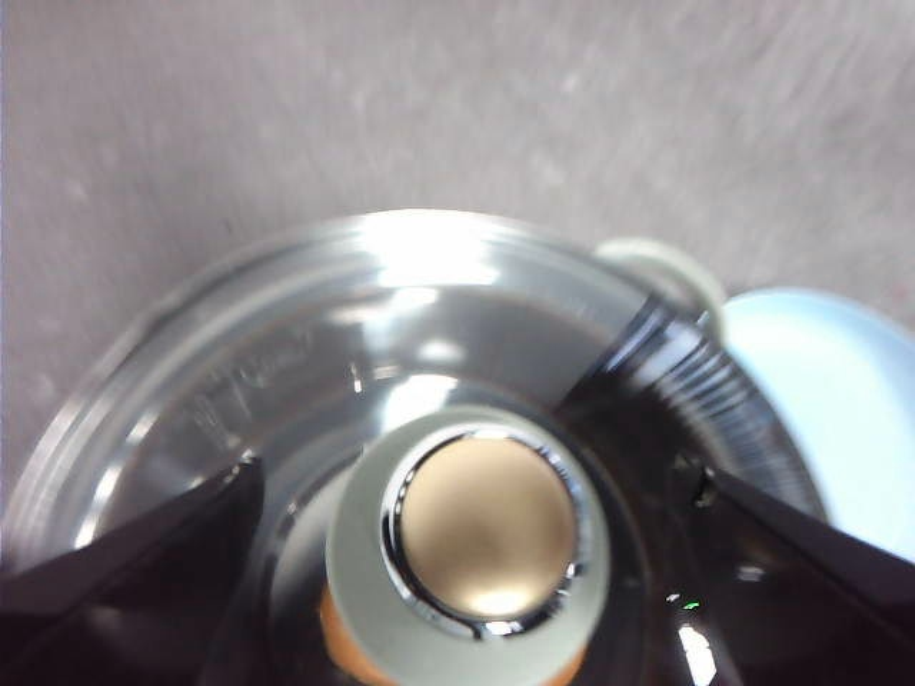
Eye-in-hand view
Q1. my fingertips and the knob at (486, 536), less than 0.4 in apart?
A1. No

